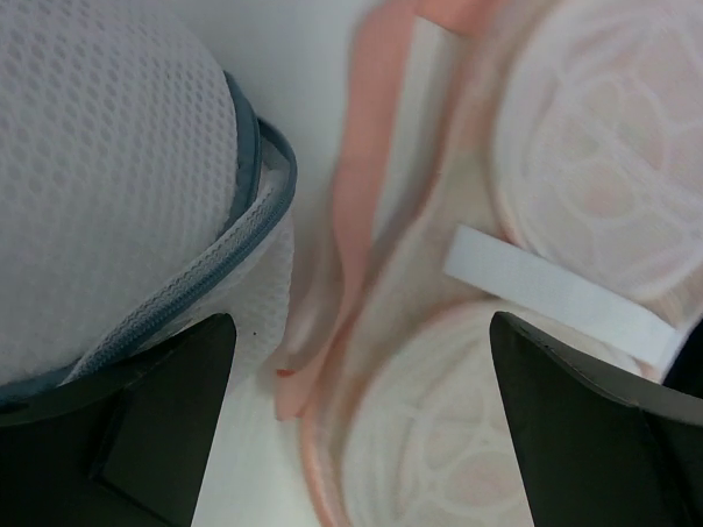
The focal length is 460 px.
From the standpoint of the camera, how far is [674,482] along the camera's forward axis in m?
0.06

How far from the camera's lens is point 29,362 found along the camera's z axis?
8.9 cm

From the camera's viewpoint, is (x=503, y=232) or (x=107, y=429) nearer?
(x=107, y=429)

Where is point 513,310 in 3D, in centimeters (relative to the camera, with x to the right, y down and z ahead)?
(7.0, 2.0, 19.5)

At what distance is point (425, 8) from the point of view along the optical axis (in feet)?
0.60

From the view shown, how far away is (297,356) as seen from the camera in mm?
179

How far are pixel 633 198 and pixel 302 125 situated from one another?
0.17m

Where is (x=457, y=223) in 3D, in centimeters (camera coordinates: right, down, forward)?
(4.5, -1.7, 19.0)

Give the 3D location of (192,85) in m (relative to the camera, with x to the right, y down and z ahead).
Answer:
(-0.042, -0.047, 0.120)

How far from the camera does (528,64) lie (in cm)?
18.1

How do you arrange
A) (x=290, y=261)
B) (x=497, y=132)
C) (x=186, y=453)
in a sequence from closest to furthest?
(x=186, y=453)
(x=290, y=261)
(x=497, y=132)

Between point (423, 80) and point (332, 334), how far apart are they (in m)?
0.11

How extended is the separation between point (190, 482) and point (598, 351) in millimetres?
181

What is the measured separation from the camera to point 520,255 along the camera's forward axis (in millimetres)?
192

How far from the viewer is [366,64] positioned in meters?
0.18

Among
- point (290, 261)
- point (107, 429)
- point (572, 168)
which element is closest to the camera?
point (107, 429)

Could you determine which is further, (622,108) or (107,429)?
(622,108)

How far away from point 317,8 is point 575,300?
161 millimetres

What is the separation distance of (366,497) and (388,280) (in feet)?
0.30

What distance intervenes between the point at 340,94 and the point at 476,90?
0.05 metres

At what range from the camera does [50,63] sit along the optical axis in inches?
3.76

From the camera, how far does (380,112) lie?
0.599 ft

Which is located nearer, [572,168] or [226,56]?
[226,56]
